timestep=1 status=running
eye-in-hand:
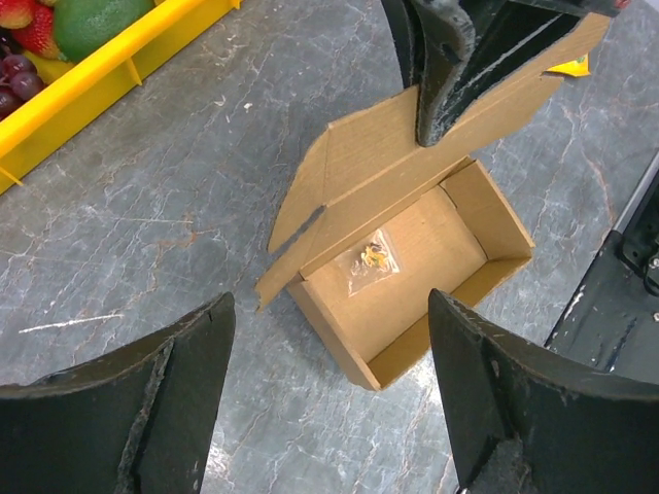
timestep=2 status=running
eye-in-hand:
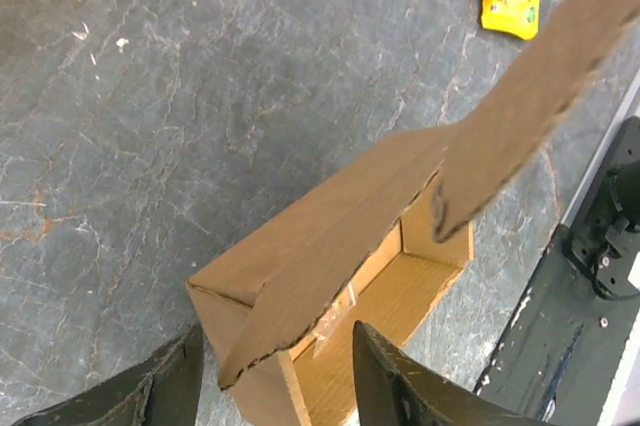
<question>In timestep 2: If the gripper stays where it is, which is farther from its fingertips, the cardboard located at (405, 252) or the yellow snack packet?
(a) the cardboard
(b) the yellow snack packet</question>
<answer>b</answer>
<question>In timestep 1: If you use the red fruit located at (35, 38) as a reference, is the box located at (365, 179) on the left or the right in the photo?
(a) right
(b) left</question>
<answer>a</answer>
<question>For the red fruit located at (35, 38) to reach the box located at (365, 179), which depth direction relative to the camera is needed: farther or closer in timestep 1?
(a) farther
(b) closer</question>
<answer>b</answer>
